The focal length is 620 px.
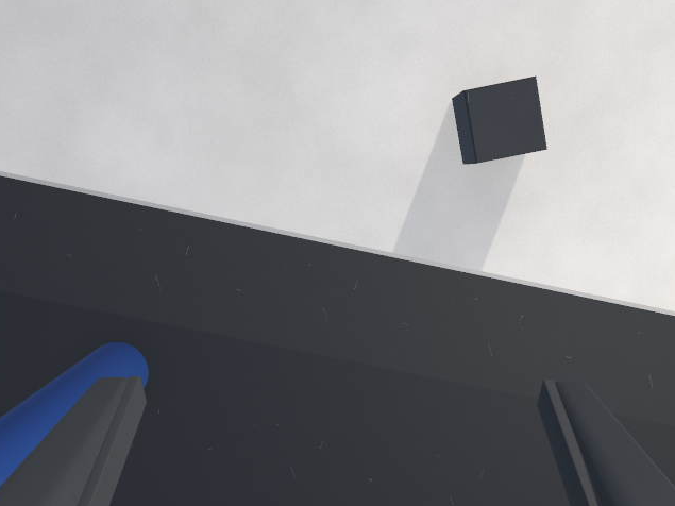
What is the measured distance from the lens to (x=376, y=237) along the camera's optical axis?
0.241m

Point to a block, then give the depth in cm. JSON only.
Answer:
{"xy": [500, 120], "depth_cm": 21.0}

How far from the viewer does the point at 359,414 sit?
930 millimetres

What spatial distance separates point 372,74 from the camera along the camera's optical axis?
23.3 cm

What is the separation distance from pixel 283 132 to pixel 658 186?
146 millimetres

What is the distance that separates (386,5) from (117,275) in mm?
767

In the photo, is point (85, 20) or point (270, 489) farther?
point (270, 489)

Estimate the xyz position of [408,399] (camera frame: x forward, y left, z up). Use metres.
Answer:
(0.925, -0.107, -0.218)

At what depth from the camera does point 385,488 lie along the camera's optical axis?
94.5 cm

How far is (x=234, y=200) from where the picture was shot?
24.1cm

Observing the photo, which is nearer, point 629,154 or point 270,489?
point 629,154

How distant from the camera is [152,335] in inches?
36.20

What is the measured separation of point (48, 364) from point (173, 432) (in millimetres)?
209

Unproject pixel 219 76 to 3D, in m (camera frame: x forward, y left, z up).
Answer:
(0.234, 0.044, 0.066)

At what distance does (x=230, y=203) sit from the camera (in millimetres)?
241

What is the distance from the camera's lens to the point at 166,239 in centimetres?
90.0

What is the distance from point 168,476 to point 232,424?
128mm
